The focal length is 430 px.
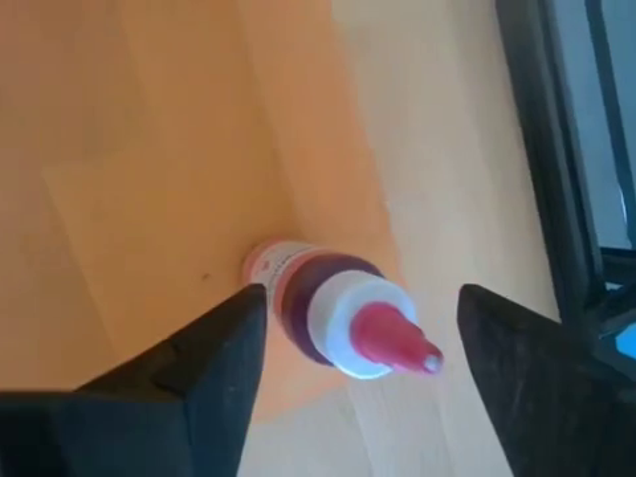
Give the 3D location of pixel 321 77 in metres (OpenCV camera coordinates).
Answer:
(0.002, -0.077, 0.206)

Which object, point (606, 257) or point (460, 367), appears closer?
point (460, 367)

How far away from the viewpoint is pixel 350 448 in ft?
0.742

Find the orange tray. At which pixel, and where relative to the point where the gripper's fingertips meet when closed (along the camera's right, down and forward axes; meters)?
(51, 133), offset (-0.114, -0.060, 0.058)

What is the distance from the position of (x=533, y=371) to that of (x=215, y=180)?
0.153m

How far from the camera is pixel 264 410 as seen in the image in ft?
0.680

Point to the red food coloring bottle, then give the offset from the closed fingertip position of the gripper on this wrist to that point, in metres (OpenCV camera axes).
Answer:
(335, 316), offset (-0.005, 0.002, 0.006)

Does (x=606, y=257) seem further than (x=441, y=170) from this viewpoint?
Yes

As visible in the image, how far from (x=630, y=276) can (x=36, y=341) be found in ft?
1.060

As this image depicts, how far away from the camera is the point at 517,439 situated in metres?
0.078

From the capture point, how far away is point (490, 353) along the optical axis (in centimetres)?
8.5

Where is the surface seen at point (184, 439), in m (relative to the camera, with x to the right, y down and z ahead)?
(-0.019, 0.028, 0.061)

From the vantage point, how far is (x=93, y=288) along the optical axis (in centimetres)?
17.6

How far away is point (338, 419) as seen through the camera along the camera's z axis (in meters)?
0.223

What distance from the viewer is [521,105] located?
9.86 inches

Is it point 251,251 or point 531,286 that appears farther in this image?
point 531,286

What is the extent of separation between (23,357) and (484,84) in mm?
260

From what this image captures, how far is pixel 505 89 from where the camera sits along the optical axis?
0.248 m

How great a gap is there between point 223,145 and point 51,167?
0.225 feet
